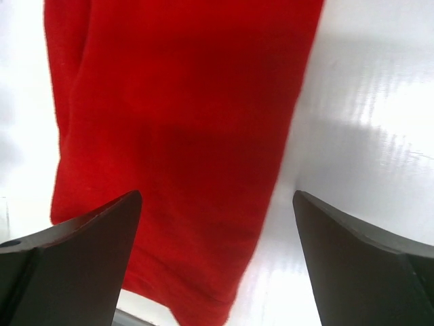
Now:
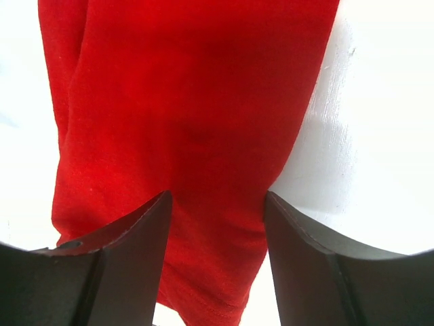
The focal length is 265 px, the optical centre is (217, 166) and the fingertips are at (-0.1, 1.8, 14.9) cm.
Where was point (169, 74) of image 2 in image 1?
[165, 82]
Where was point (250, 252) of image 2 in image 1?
[240, 251]
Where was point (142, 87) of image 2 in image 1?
[139, 93]
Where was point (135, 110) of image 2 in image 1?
[133, 115]
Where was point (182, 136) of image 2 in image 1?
[176, 140]
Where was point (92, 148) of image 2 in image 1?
[90, 150]
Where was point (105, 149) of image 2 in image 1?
[103, 151]
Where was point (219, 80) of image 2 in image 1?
[212, 88]
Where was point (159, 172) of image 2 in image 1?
[154, 173]
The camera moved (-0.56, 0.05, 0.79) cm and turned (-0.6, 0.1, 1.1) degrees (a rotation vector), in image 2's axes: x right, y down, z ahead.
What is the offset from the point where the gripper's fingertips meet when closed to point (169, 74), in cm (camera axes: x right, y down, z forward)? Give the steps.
Same point in image 1: (165, 82)
Lens distortion: small
With the camera's turn undone = (165, 82) rotated by (0.6, -0.1, -1.1) degrees = (163, 80)
Disparity in x = 163 − 169 = -6 px, too small to triangulate
Depth by eye ≈ 14.5 cm
Right of the camera = (x − centre x) × depth / focal length = (169 − 217) × 14.5 / 265 = -2.6 cm
Down from the camera = (y − centre y) × depth / focal length = (74 − 166) × 14.5 / 265 = -5.0 cm
From the fingertips = (right, down, depth) − fingertips = (-2.6, -5.0, 14.5) − (-0.1, 1.8, 14.9) = (-2.5, -6.8, -0.4) cm
Between the fingers? no
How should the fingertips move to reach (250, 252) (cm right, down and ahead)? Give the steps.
Same point in image 1: (240, 251)
Lens distortion: small
With the camera's turn undone = (240, 251) rotated by (0.6, -0.1, -1.1) degrees = (241, 247)
Disparity in x = 241 − 250 = -9 px, too small to triangulate
Depth by eye ≈ 15.7 cm
Right of the camera = (x − centre x) × depth / focal length = (250 − 217) × 15.7 / 265 = 2.0 cm
Down from the camera = (y − centre y) × depth / focal length = (252 − 166) × 15.7 / 265 = 5.1 cm
From the fingertips = (right, down, depth) − fingertips = (2.0, 5.1, 15.7) − (-0.1, 1.8, 14.9) = (2.1, 3.3, 0.8) cm
Between the fingers? no
